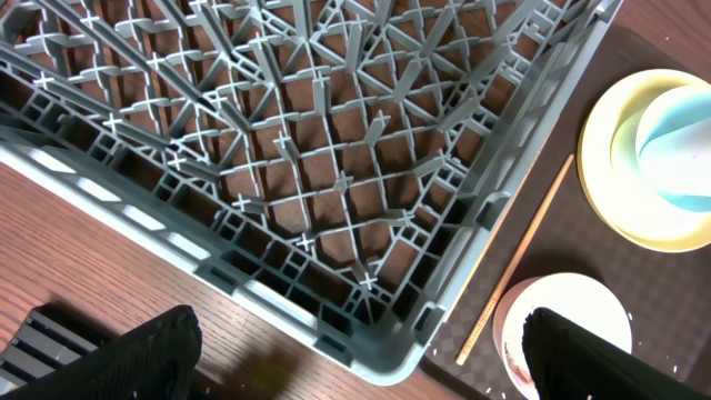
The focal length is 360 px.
grey rack (x, y) - (333,167)
